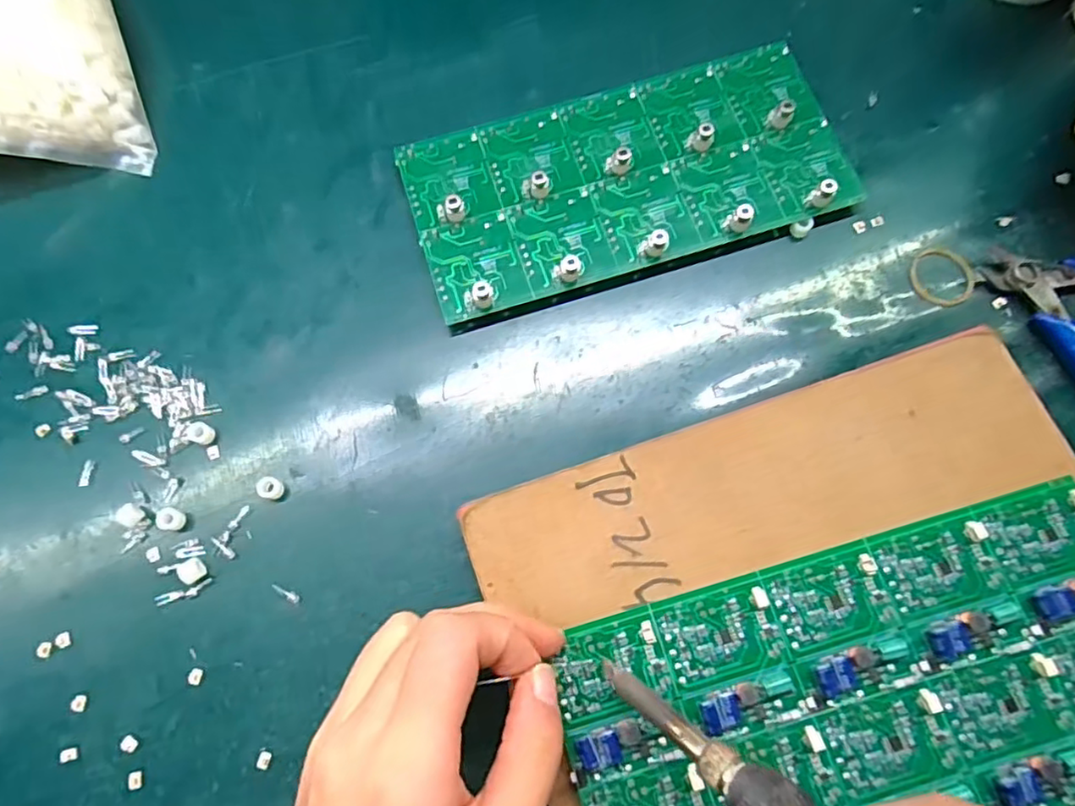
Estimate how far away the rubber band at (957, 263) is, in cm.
31.1
